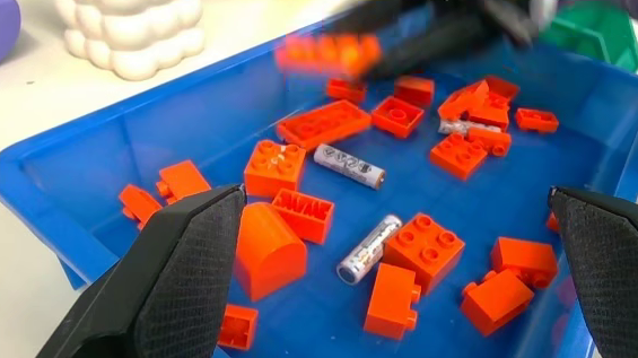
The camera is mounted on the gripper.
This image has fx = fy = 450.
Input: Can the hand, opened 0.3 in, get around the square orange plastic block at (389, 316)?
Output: No
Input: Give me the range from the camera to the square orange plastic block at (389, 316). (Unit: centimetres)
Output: 20.3 cm.
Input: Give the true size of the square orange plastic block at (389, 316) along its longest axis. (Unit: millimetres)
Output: That's around 33 mm.
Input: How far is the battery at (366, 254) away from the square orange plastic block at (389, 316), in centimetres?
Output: Roughly 3.5 cm.
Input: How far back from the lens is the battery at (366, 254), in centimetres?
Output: It's about 22.7 cm away.
